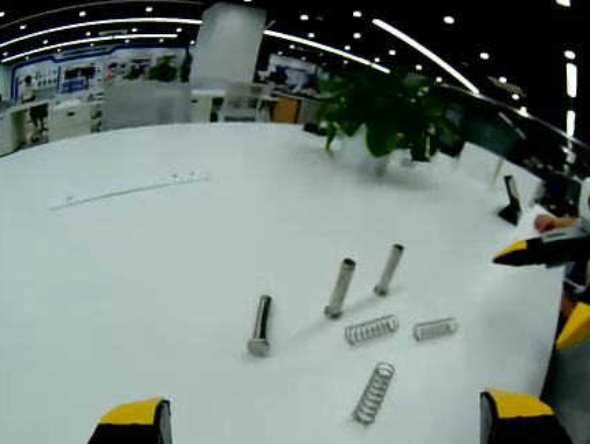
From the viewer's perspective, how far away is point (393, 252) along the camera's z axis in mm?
278

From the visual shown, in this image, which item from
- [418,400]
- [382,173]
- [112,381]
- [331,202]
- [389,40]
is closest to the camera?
[112,381]

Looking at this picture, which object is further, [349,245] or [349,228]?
[349,228]

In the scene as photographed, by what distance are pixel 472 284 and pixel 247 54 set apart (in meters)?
5.772

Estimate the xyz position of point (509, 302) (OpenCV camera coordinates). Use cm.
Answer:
(31.1, 10.6, 32.6)

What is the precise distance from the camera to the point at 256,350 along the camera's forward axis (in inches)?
8.00

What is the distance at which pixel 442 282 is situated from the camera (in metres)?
0.341

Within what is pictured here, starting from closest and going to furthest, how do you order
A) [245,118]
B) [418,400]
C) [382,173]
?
[418,400] < [382,173] < [245,118]

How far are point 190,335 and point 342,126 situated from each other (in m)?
0.638

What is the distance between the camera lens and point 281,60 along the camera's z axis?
5.640 metres

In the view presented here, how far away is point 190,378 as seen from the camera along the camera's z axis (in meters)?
0.175

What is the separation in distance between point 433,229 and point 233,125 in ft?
2.775

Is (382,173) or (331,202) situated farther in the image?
(382,173)

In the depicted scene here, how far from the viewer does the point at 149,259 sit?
0.285m

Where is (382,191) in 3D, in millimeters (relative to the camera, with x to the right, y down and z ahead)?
(195, -73, 632)

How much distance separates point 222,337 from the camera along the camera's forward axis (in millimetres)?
215

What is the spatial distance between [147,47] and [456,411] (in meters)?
6.909

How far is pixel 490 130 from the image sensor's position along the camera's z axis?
4.797 m

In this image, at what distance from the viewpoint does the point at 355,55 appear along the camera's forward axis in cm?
575.7

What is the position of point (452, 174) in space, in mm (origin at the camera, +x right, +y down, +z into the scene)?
(663, -223, 1108)

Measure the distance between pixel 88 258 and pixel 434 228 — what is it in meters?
0.551

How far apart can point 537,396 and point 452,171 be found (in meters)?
1.152
